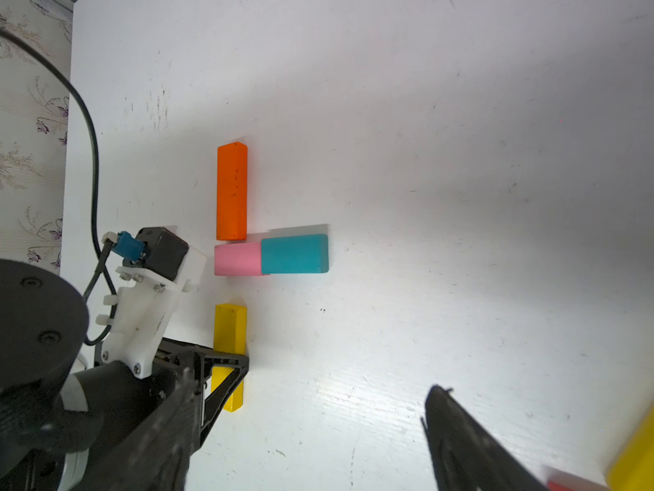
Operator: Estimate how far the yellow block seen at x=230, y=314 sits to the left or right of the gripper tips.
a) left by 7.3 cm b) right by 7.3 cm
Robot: a
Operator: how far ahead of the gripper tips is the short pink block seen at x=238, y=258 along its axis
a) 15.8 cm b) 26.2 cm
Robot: a
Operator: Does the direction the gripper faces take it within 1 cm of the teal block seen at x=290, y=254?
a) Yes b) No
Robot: b
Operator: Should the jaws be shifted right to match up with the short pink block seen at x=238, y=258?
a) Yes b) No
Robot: b
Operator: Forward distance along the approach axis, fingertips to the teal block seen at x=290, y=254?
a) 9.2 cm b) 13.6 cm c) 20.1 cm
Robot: b
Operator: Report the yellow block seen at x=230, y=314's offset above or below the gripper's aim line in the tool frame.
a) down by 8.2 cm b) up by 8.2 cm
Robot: a
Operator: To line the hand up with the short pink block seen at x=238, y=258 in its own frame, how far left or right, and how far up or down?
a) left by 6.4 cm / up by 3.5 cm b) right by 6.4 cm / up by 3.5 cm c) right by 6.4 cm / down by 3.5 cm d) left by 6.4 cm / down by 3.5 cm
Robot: d
